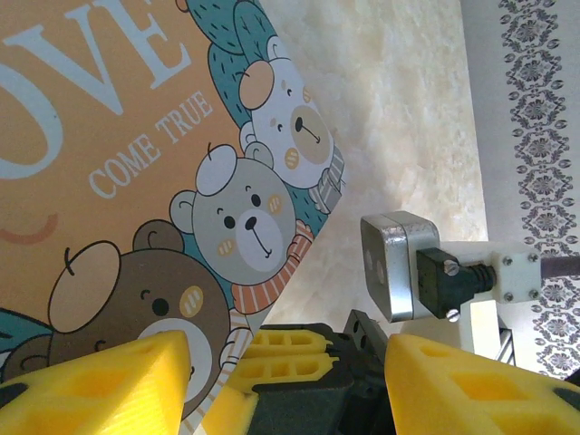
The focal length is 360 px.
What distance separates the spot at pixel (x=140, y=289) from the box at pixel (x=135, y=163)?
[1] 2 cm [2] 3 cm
2
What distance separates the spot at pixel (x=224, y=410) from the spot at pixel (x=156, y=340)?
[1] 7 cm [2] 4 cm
1
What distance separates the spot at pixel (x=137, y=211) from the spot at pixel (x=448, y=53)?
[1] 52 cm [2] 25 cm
1
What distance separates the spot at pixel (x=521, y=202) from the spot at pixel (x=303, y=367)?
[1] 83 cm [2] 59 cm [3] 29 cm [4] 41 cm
2
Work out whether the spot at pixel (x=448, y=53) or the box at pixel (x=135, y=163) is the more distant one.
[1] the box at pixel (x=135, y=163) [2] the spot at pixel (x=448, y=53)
2
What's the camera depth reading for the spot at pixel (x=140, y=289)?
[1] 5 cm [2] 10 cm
2
